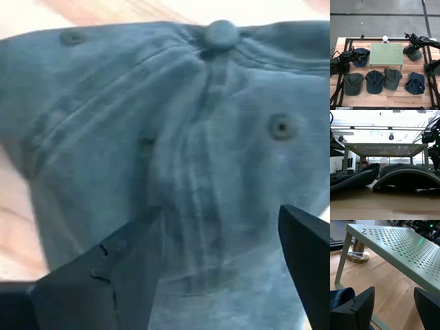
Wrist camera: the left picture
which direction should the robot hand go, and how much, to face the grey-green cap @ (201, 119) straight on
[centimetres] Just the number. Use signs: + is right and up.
(-0.9, 3.0)
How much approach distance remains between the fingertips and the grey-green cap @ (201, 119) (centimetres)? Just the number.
2.8
